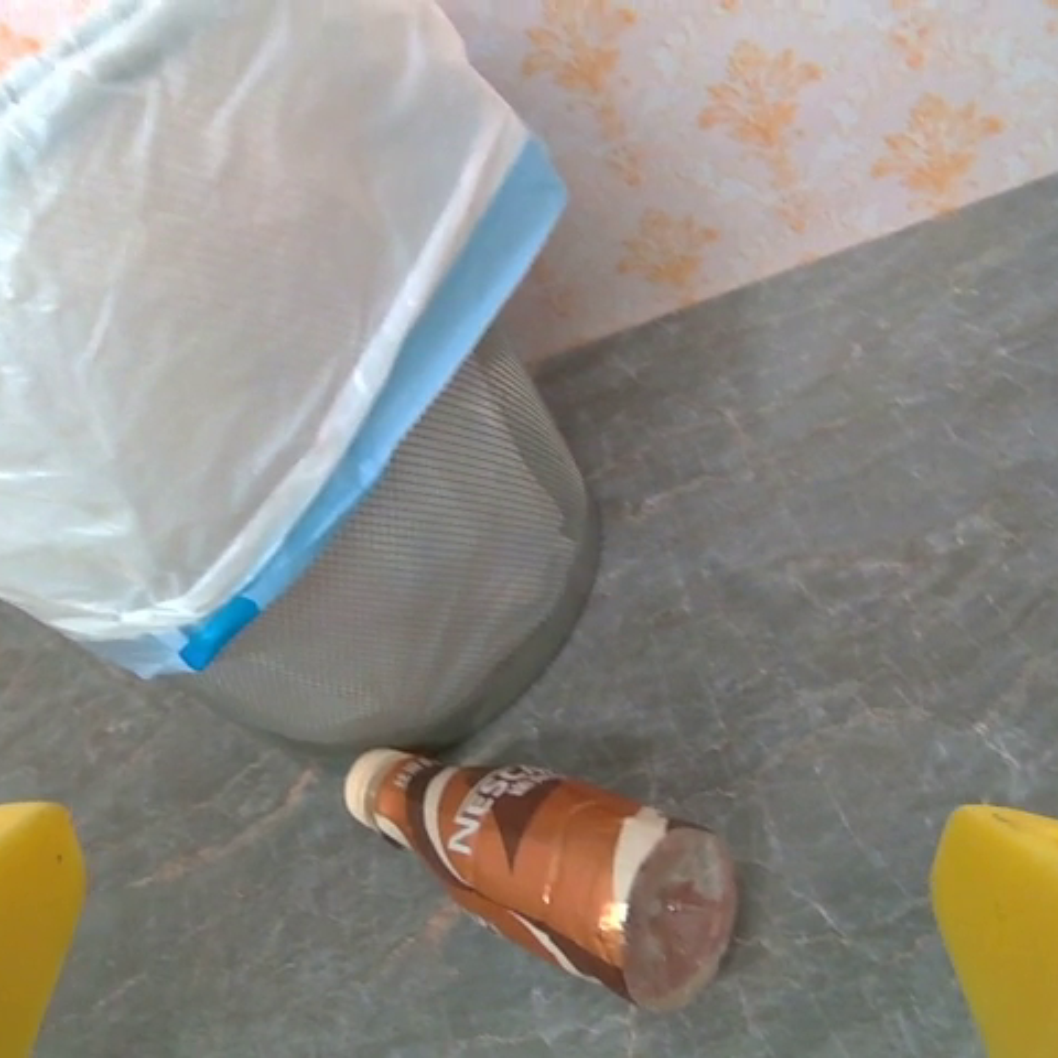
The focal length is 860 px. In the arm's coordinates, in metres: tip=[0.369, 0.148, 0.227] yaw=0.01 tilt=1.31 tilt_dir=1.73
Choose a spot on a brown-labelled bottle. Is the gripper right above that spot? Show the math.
Brown-labelled bottle: pixel (552, 867)
Spot straight below the gripper: below the picture
Error right in the picture ≈ -0.065 m
Error up in the picture ≈ 0.071 m
Picture right, in the arm's axes = (cos(yaw), sin(yaw)) = (cos(0.01), sin(0.01)) = (1.000, 0.010)
Picture up, in the arm's axes = (-sin(yaw), cos(yaw)) = (-0.010, 1.000)
Move = error right × picture right + error up × picture up = -0.065 × (1.000, 0.010) + 0.071 × (-0.010, 1.000) = (-0.066, 0.070) m
Goal = tip + move = (0.369, 0.148) + (-0.066, 0.070) = (0.303, 0.218) m
Length of the move = √((-0.066)² + 0.070²) = 0.096 m
Lined up (within 0.02 m)? 0.096 ≥ 0.02, so no
